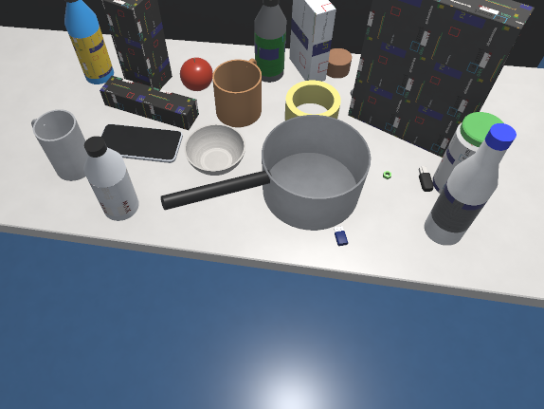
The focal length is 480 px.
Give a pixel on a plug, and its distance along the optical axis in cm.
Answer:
[426, 179], 84.8 cm

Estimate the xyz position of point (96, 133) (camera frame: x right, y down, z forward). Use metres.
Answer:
(-0.339, -0.137, 0.910)

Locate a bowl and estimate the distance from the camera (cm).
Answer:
(214, 149), 88.7 cm

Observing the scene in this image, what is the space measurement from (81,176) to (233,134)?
0.28 metres

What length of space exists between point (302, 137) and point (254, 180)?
0.16 meters

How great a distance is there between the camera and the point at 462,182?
0.68 metres

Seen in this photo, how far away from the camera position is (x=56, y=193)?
0.83 meters

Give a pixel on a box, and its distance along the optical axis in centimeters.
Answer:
(311, 31), 89.5 centimeters

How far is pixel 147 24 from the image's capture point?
854 millimetres

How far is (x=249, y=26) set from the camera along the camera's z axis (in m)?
1.40

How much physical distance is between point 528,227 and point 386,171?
238mm

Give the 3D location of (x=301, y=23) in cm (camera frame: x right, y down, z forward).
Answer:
(5.5, -34.0, 91.9)

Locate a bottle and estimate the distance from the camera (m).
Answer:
(270, 38), 0.905 m

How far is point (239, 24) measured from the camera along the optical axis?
140.1 centimetres

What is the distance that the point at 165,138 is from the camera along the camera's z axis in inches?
35.26

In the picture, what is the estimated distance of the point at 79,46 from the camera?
0.91m

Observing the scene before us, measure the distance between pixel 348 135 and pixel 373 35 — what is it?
6.30 inches

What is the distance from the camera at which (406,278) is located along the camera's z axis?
2.486 feet
